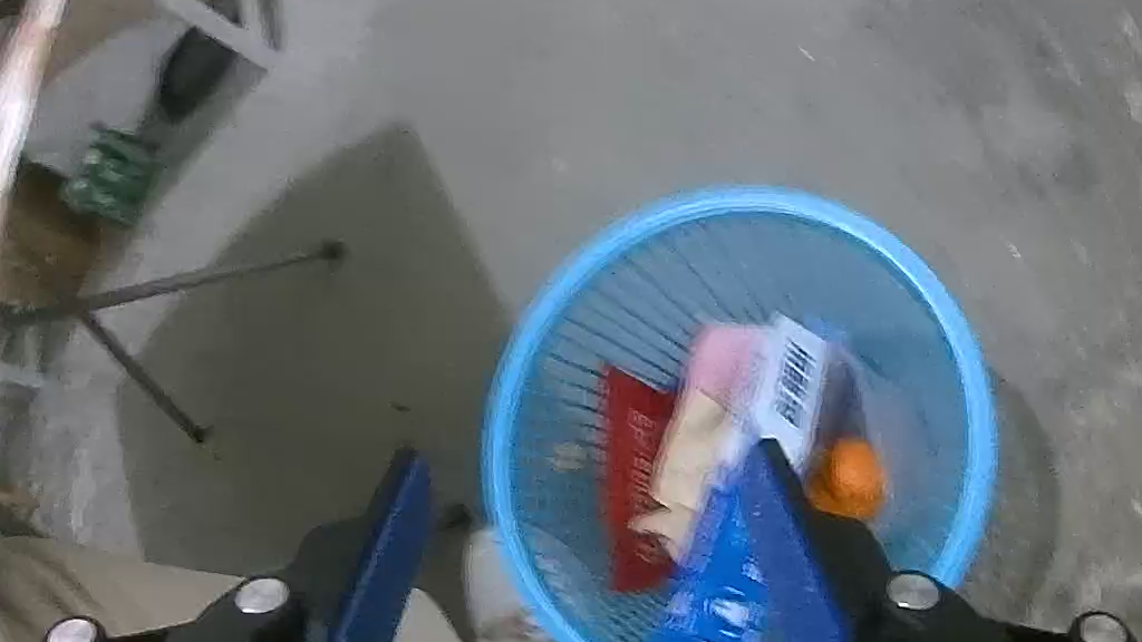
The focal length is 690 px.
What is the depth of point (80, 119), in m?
1.227
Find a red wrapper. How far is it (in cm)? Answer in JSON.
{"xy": [631, 484], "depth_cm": 39.1}
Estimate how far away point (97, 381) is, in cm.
115.0
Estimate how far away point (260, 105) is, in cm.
105.3
